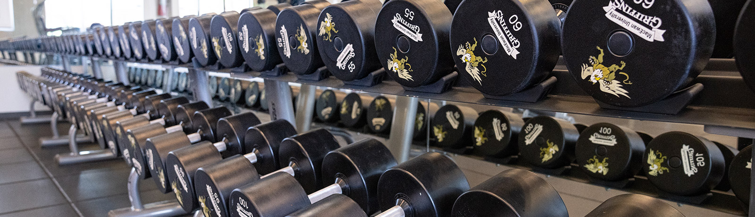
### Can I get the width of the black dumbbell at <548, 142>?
19 cm

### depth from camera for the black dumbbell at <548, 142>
175 cm

